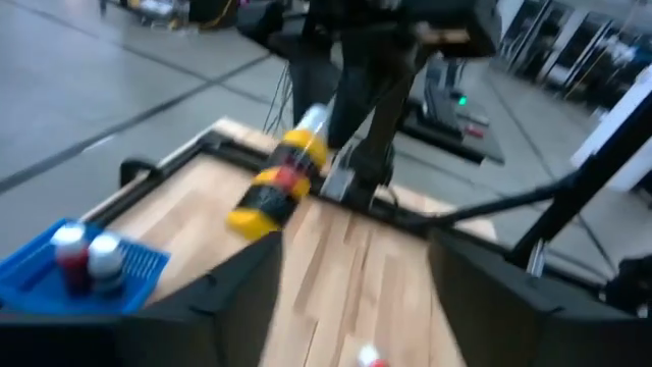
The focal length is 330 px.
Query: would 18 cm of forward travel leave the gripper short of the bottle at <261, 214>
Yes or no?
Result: No.
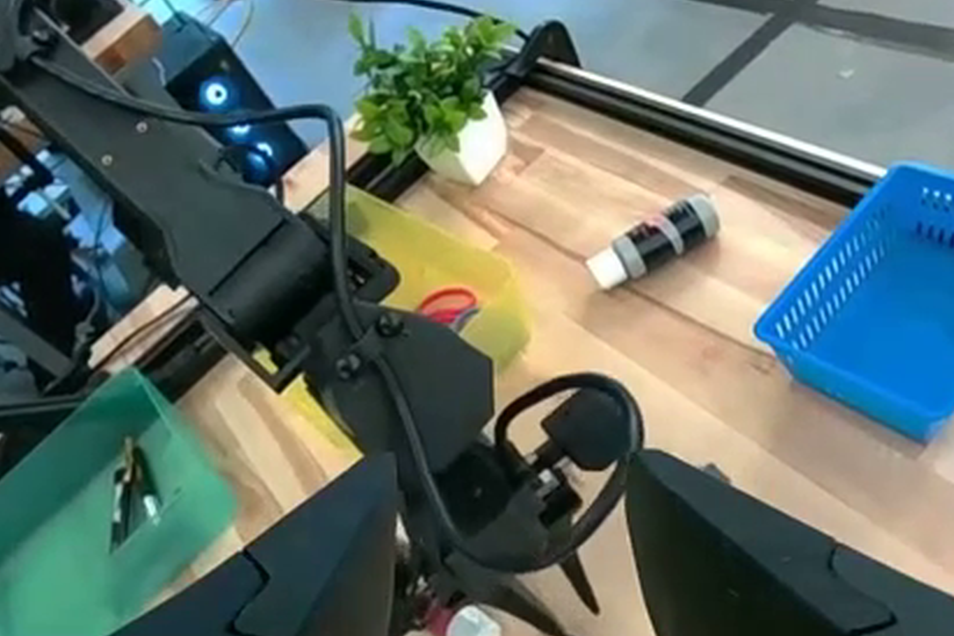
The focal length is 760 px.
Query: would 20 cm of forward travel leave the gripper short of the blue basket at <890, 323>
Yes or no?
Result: Yes.
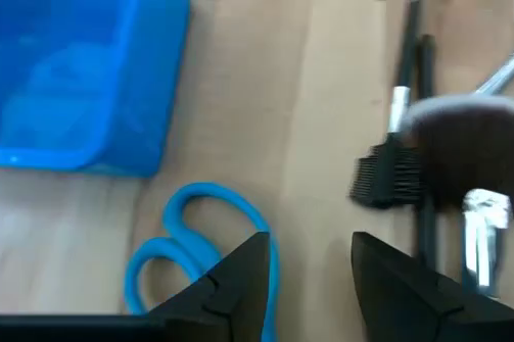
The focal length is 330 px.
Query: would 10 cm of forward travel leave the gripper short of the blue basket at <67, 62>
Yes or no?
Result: No.
